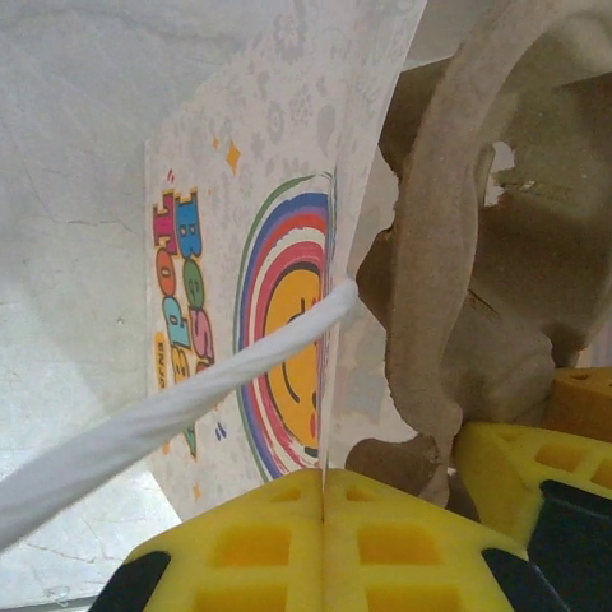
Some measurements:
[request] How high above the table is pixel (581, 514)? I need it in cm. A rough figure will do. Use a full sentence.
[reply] Pixel (581, 514) is 27cm above the table.
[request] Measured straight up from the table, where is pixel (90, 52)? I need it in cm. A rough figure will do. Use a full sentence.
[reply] Relative to the table, the height of pixel (90, 52) is 0cm.
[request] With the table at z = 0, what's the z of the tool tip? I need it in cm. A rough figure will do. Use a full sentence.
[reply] The fingertips are 25cm off the table.
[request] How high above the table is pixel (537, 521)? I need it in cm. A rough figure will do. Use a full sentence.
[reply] Measured up from the table, pixel (537, 521) is at 26cm.
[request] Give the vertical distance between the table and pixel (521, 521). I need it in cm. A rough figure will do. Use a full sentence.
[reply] Pixel (521, 521) is 26cm above the table.
